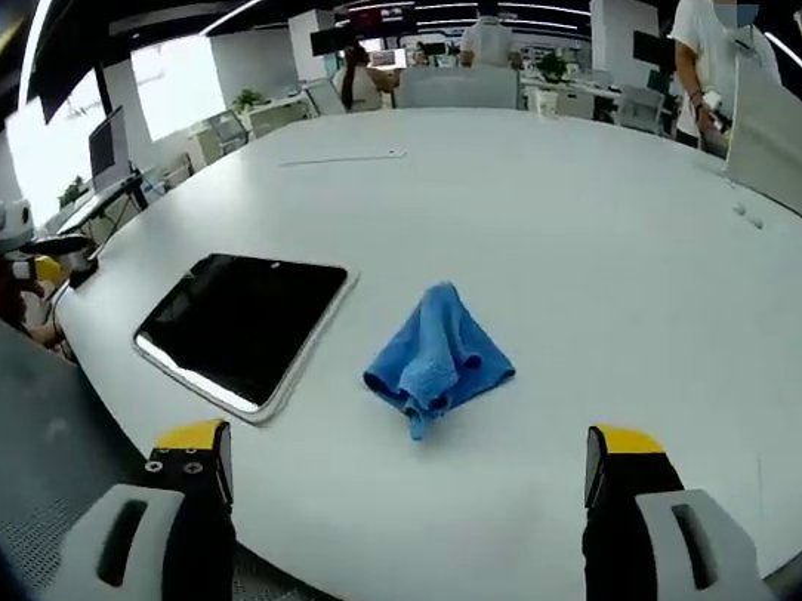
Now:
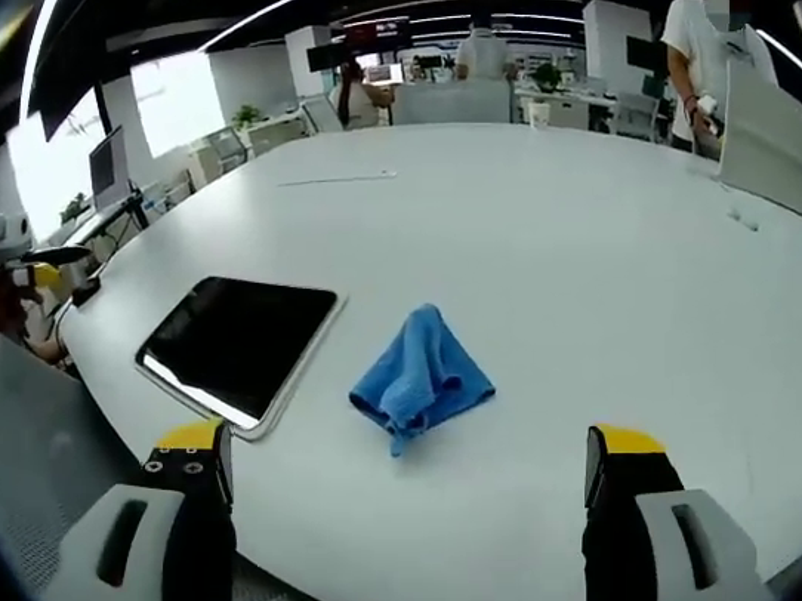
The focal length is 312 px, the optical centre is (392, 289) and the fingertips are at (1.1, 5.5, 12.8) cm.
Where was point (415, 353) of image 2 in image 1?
[434, 330]
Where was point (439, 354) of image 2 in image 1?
[458, 332]
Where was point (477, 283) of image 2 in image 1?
[491, 263]
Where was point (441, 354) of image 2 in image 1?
[461, 332]
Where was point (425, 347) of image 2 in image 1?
[444, 324]
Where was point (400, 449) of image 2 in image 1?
[421, 431]
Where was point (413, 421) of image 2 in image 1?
[436, 400]
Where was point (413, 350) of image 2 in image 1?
[432, 327]
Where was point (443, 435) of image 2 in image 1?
[462, 418]
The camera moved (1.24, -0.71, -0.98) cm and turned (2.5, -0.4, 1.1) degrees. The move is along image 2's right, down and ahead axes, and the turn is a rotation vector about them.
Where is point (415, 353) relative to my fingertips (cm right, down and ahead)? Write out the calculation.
Match in image 1: (434, 330)
Lens distortion: small
Without the rotation = (434, 330) rotated by (-2.5, 0.4, -1.1) degrees = (437, 343)
Shift in x = 437 - 415 = 22 px
Pixels from centre = 437 - 392 = 45 px
Depth = (focal length · move right - pixels from centre · move ahead) / shift = (312 · 1.24 - 45 · (-0.98)) / 22 = (386.88 - (-44.1)) / 22 = 430.98 / 22 = 19.6 cm
Right of the camera = (x - centre x) · depth / focal length = (415 - 392) · 19.6 / 312 = 1.4 cm
Down from the camera = (y - centre y) · depth / focal length = (353 - 289) · 19.6 / 312 = 4.0 cm
From the fingertips = (right, down, depth) - fingertips = (1.4, 4.0, 19.6) - (1.1, 5.5, 12.8) = (0.3, -1.5, 6.8) cm
If I closed now, would that point be between the fingertips? no
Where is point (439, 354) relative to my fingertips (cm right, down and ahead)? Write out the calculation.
Match in image 1: (458, 332)
Lens distortion: small
Without the rotation = (458, 332) rotated by (-2.5, 0.4, -1.1) degrees = (462, 345)
Shift in x = 462 - 439 = 23 px
Pixels from centre = 462 - 392 = 70 px
Depth = (focal length · move right - pixels from centre · move ahead) / shift = (312 · 1.24 - 70 · (-0.98)) / 23 = (386.88 - (-68.6)) / 23 = 455.48 / 23 = 19.8 cm
Right of the camera = (x - centre x) · depth / focal length = (439 - 392) · 19.8 / 312 = 3.0 cm
Down from the camera = (y - centre y) · depth / focal length = (354 - 289) · 19.8 / 312 = 4.1 cm
From the fingertips = (right, down, depth) - fingertips = (3.0, 4.1, 19.8) - (1.1, 5.5, 12.8) = (1.9, -1.4, 7.0) cm
If I closed now, would that point be between the fingertips? no
